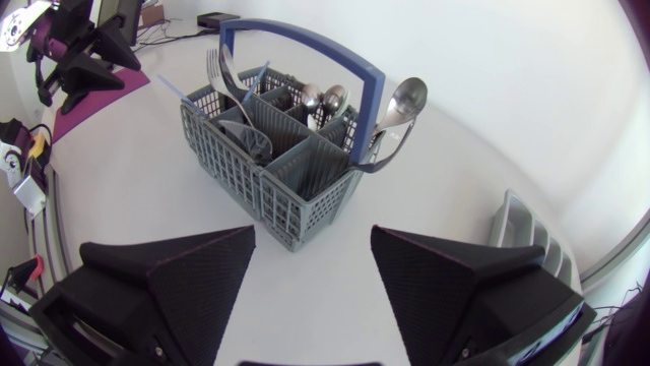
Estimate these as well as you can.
More than 150 centimeters between the camera and pixel (301, 11)?
[A] Yes
[B] No

B

Which has the lower depth value, pixel (263, 310) or pixel (167, 15)?
[A] pixel (263, 310)
[B] pixel (167, 15)

A

what is distance of pixel (220, 211) to the camera
[A] 16.3 centimeters
[B] 9.2 centimeters
[C] 28.9 centimeters
[D] 51.3 centimeters

C

Give me the range from the camera to pixel (468, 194).
[A] 10.2 centimeters
[B] 19.9 centimeters
[C] 75.6 centimeters
[D] 38.8 centimeters

D

Is pixel (445, 79) nearer the camera than pixel (340, 350), or is it the reverse?
[A] pixel (340, 350)
[B] pixel (445, 79)

A

